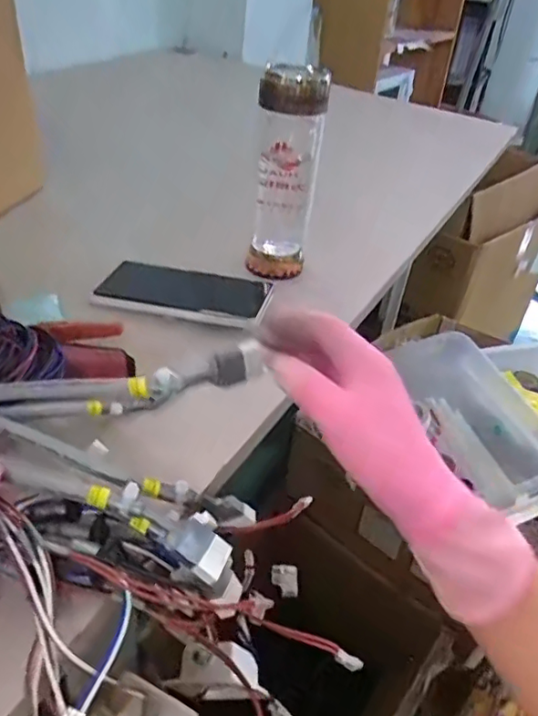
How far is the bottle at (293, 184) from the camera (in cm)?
58.5
